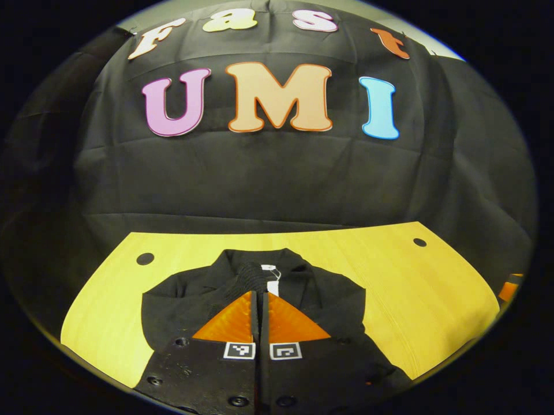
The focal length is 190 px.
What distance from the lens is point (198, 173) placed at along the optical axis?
1.863 feet

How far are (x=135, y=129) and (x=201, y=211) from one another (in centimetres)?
46.5

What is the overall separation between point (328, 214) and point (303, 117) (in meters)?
0.40

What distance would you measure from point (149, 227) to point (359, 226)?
858 mm

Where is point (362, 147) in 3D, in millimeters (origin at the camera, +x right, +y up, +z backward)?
(295, 229, -546)

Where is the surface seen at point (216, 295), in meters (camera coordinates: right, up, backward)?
(-0.101, -0.174, -0.269)

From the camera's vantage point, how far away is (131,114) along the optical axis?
1.478 feet

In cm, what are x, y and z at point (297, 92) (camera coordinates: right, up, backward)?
(7.1, 40.2, -45.8)

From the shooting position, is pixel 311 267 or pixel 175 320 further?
pixel 311 267

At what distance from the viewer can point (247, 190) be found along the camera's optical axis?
0.60 metres

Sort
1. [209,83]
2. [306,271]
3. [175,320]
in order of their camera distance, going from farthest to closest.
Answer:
[209,83] → [306,271] → [175,320]

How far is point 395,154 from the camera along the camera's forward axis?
1.733 ft

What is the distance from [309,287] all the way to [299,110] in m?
0.54

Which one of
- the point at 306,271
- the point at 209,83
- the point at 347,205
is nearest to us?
the point at 306,271

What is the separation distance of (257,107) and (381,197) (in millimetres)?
554

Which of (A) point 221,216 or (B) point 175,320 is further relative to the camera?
(A) point 221,216

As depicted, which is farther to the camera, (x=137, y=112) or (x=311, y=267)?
(x=137, y=112)

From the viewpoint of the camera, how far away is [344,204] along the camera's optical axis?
64.0cm

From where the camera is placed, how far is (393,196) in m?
0.59

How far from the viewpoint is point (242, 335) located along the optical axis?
7.2 cm

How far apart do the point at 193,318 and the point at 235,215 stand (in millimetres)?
460

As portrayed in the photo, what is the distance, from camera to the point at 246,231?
0.68 m

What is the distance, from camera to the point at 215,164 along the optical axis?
559 mm
